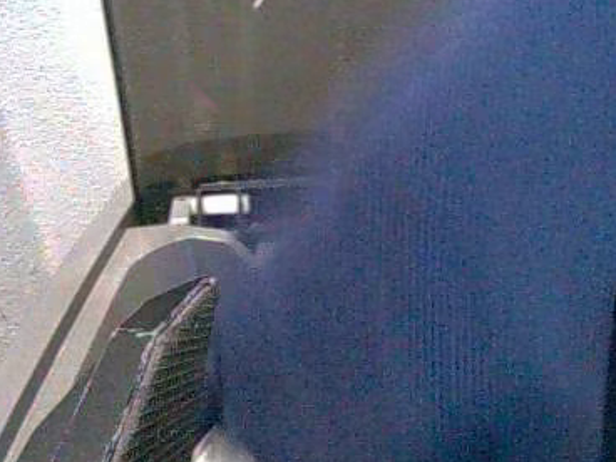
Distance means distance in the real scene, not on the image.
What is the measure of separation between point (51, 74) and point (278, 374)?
50.4 centimetres

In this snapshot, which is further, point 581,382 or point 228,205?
point 228,205

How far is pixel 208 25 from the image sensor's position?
0.378 meters

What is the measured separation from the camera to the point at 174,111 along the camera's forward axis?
0.399m

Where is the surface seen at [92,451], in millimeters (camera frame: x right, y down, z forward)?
(-22, 22, 70)

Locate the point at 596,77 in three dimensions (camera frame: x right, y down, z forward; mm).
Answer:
(44, -23, 101)

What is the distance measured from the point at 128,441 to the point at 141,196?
354 mm

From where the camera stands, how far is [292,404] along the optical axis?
0.347 ft

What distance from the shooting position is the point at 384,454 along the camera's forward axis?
4.06 inches

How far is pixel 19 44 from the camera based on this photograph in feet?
1.752

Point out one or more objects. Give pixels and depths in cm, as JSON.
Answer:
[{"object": "dark raised lid", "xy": [297, 32], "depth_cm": 37.7}]

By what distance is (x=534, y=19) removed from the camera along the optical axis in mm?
101

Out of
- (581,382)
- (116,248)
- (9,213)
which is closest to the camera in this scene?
(581,382)

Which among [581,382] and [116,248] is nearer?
[581,382]

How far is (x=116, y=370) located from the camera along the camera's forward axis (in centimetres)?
8.2

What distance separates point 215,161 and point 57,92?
21.4cm

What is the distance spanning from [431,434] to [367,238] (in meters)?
0.030

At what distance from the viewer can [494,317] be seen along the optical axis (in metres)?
0.101
